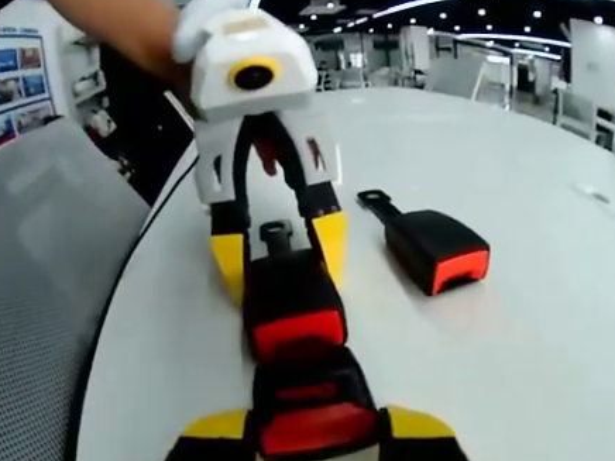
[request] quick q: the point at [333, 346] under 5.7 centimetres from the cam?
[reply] no
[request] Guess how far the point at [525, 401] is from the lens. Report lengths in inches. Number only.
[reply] 4.0
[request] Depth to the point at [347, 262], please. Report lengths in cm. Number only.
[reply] 21.3
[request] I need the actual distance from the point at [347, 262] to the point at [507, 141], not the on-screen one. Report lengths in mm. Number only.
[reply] 518
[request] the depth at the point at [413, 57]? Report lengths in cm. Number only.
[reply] 530.8
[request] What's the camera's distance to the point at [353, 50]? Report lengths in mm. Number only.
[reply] 5453
